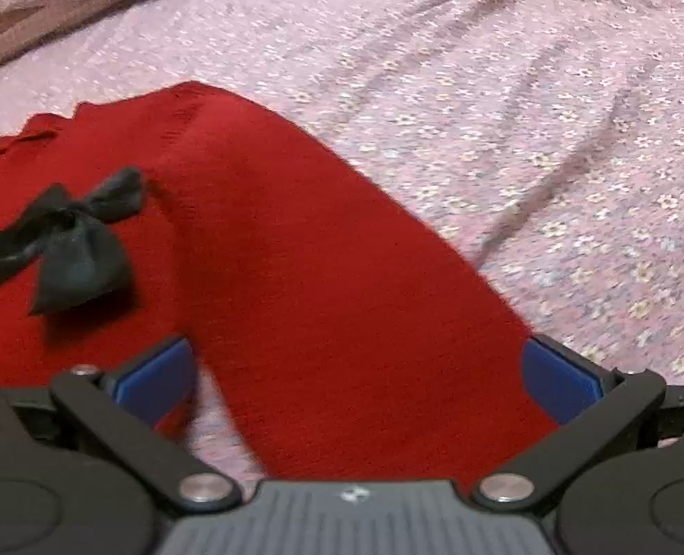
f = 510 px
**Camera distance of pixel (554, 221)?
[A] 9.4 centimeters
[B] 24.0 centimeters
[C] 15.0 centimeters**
B

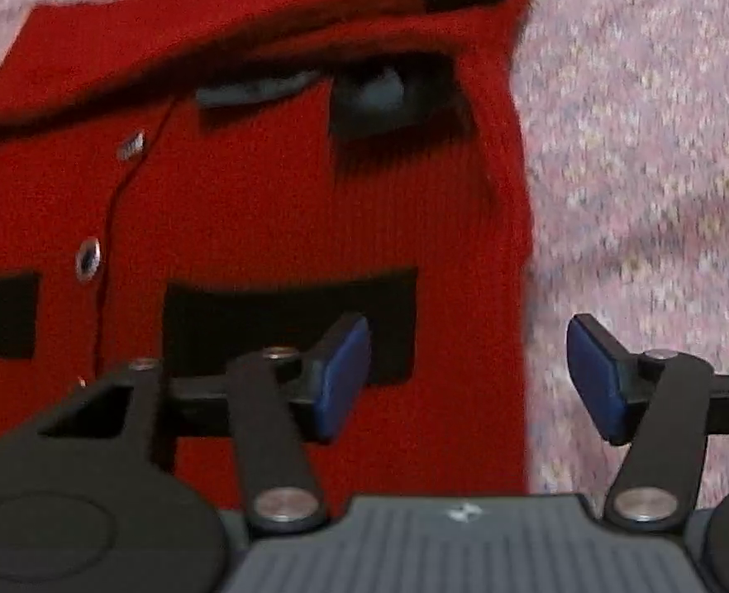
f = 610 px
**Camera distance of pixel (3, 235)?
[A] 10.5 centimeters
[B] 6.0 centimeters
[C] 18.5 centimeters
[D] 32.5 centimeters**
D

